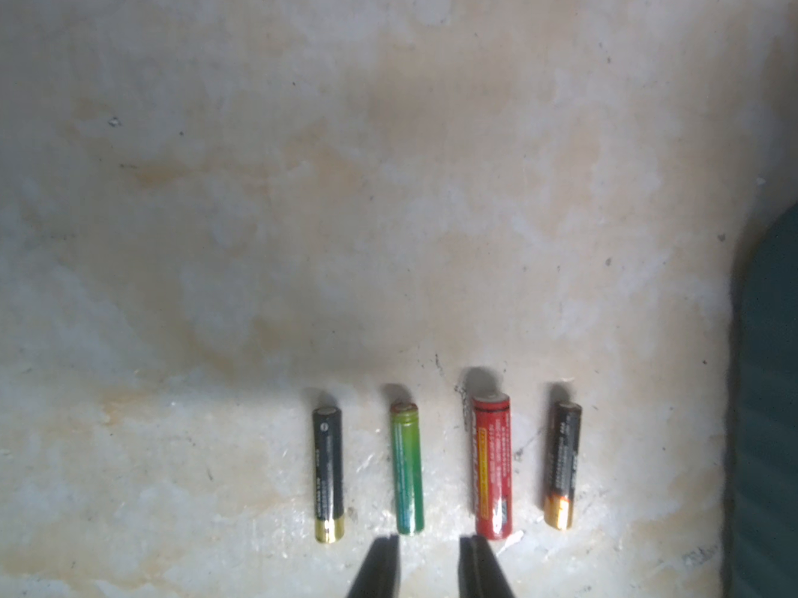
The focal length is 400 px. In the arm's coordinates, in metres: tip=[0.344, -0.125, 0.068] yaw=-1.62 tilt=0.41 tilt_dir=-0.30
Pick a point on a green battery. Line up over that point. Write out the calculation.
Green battery: at (404, 411)
Spot straight below the gripper: (426, 469)
Gap right in the picture ≈ -0.008 m
Gap up in the picture ≈ 0.021 m
Picture right, in the arm's axes = (cos(yaw), sin(yaw)) = (cos(-1.62), sin(-1.62)) = (-0.049, -0.999)
Picture up, in the arm's axes = (-sin(yaw), cos(yaw)) = (0.999, -0.049)
Move = gap right * picture right + gap up * picture up = -0.008 * (-0.049, -0.999) + 0.021 * (0.999, -0.049) = (0.021, 0.007) m
Goal = tip + move = (0.344, -0.125) + (0.021, 0.007) = (0.365, -0.118) m
Length of the move = sqrt(0.021^2 + 0.007^2) = 0.022 m
Already lined up (within 0.02 m)? 0.022 >= 0.02, so no
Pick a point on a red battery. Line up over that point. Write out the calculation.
Red battery: at (492, 406)
Spot straight below the gripper: (426, 469)
Gap right in the picture ≈ 0.021 m
Gap up in the picture ≈ 0.022 m
Picture right, in the arm's axes = (cos(yaw), sin(yaw)) = (cos(-1.62), sin(-1.62)) = (-0.049, -0.999)
Picture up, in the arm's axes = (-sin(yaw), cos(yaw)) = (0.999, -0.049)
Move = gap right * picture right + gap up * picture up = 0.021 * (-0.049, -0.999) + 0.022 * (0.999, -0.049) = (0.021, -0.022) m
Goal = tip + move = (0.344, -0.125) + (0.021, -0.022) = (0.365, -0.147) m
Length of the move = sqrt(0.021^2 + (-0.022)^2) = 0.030 m
Already lined up (within 0.02 m)? 0.030 >= 0.02, so no
